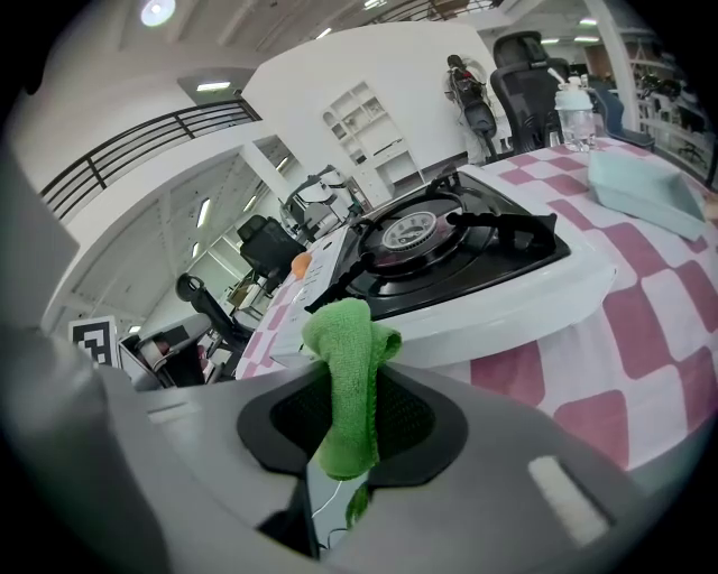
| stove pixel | <453, 264> |
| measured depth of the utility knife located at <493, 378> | No utility knife in this image. |
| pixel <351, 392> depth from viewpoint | 7.6 centimetres. |
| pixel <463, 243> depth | 12.7 centimetres. |
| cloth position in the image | <349, 375> |
